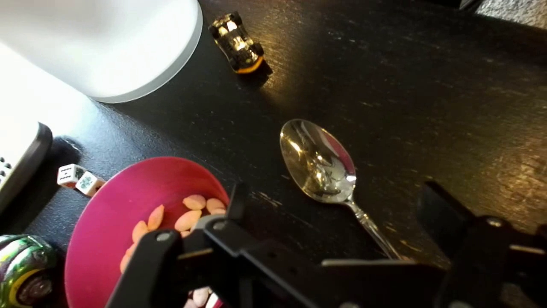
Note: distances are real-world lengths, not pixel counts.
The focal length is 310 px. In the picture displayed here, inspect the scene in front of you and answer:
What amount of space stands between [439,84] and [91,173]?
29.5cm

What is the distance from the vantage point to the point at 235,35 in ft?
0.899

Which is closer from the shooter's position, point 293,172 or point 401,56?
point 293,172

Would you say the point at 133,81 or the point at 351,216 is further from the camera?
the point at 133,81

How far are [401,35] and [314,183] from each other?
15.1 centimetres

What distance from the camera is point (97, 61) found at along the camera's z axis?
0.874 feet

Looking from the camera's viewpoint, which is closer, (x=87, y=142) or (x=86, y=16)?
(x=86, y=16)

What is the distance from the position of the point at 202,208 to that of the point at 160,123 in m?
0.101

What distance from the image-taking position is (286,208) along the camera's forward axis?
234 mm

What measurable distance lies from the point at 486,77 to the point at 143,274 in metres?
0.257

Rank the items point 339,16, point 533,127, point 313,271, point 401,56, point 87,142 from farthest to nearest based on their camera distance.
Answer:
point 87,142 → point 339,16 → point 401,56 → point 533,127 → point 313,271

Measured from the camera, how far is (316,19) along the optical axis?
295 millimetres

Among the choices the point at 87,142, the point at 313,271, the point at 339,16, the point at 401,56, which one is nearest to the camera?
the point at 313,271

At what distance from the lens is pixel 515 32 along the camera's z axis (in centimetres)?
23.9

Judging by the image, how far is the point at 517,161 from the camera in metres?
0.206

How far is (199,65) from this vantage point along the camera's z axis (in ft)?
1.017

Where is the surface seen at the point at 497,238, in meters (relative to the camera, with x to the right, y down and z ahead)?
(0.072, 0.027, 0.103)

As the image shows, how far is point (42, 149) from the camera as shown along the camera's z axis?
0.296m

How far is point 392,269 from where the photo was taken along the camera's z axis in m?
0.094

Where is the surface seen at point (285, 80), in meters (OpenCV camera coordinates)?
(0.008, -0.067, 0.278)

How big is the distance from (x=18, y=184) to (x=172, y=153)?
0.146m

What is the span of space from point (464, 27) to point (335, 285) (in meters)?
0.260

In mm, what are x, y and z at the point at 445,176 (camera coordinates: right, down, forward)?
(116, 14, 214)
